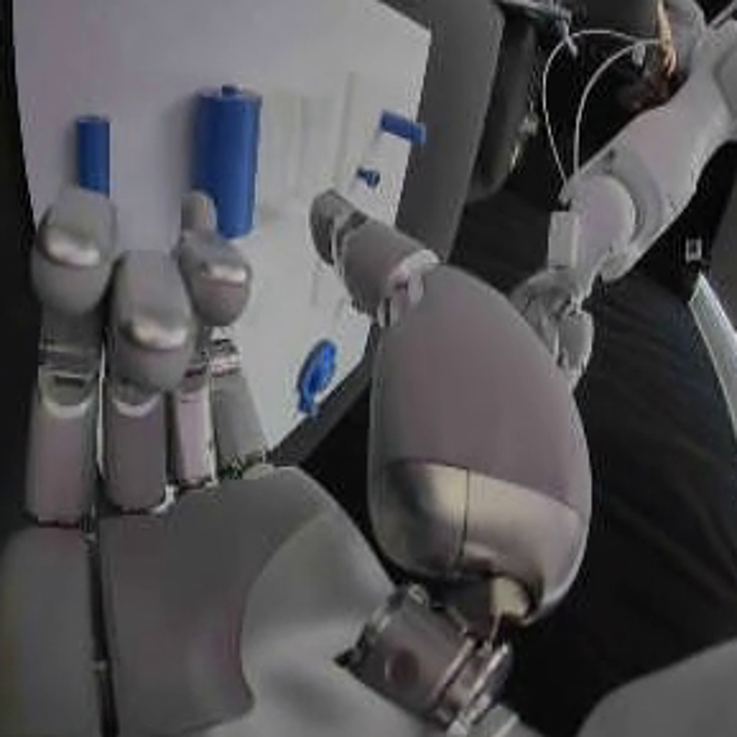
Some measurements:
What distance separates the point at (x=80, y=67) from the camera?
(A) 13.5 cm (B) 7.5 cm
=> B
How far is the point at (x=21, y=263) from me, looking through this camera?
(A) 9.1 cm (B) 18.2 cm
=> A
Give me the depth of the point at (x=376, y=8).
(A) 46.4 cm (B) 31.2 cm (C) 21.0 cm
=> C
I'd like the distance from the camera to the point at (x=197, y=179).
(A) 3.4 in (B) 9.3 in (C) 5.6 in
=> C
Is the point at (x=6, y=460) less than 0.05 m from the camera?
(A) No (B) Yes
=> A
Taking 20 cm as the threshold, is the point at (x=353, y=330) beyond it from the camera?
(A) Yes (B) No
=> A
